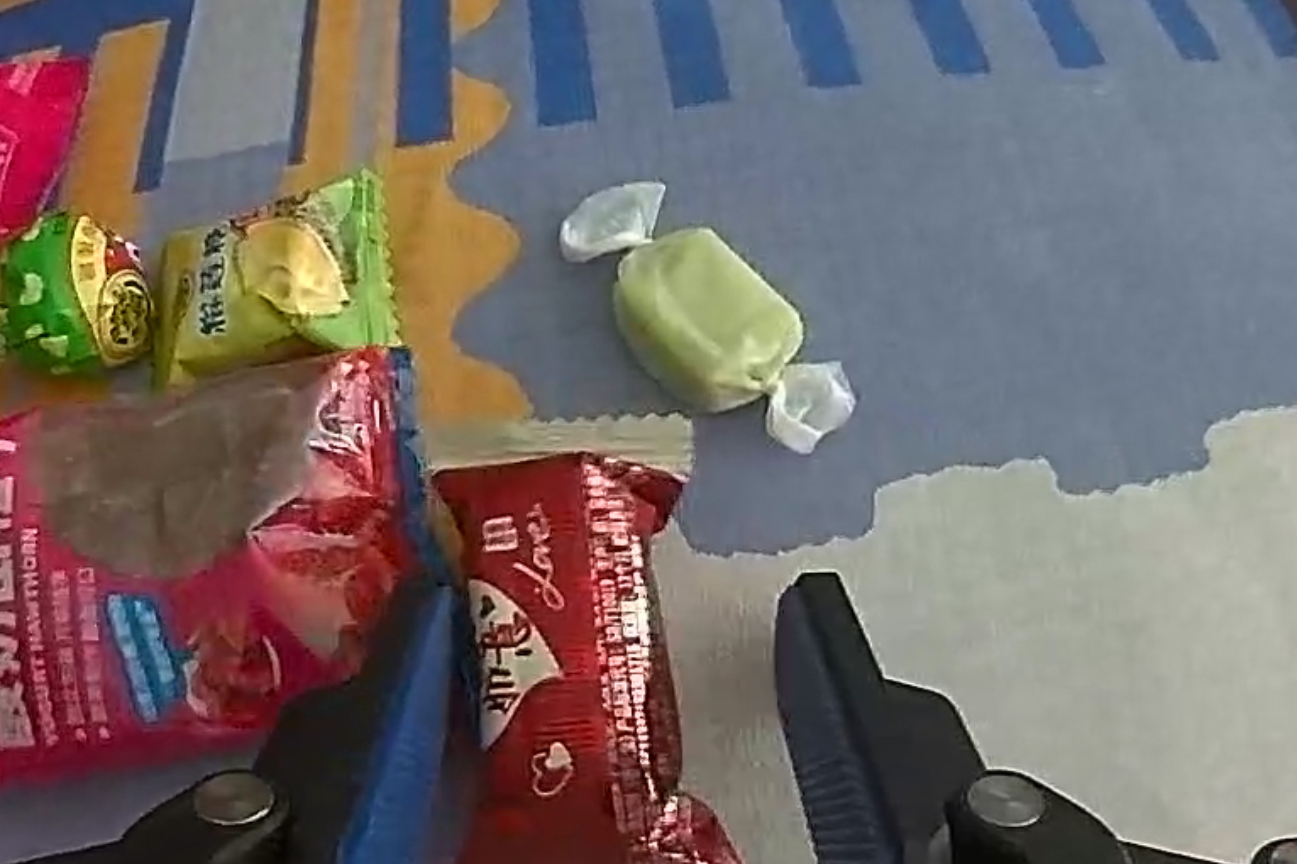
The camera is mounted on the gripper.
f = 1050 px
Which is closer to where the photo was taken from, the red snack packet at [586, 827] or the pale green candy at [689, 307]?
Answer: red snack packet
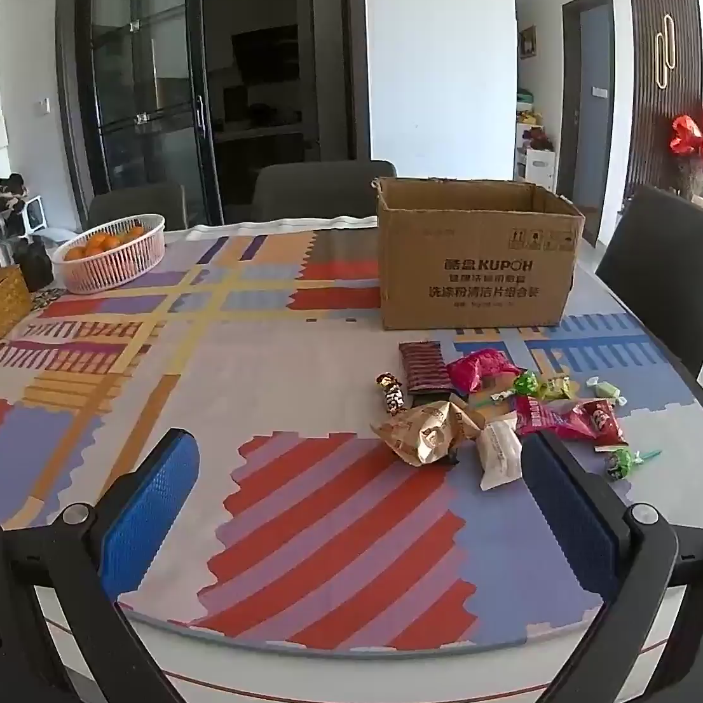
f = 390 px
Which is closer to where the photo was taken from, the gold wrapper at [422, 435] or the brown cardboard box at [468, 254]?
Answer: gold wrapper
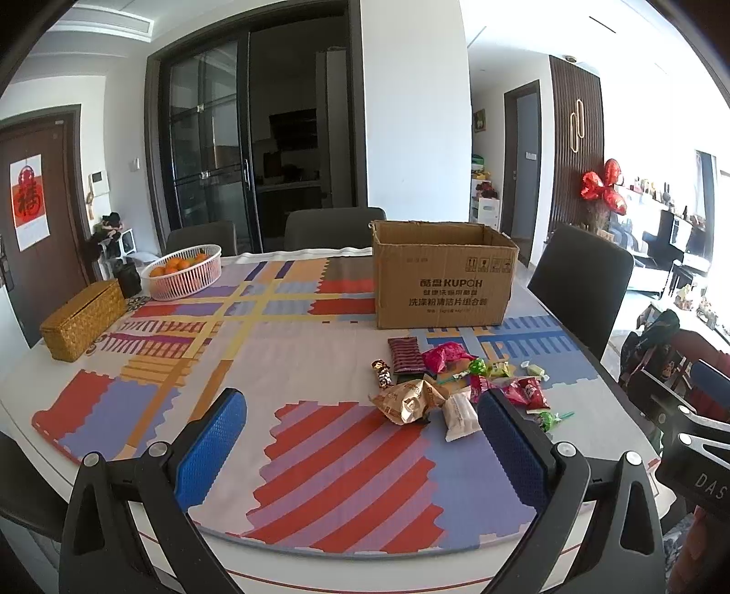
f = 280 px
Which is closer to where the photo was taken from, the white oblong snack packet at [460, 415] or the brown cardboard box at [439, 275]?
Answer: white oblong snack packet
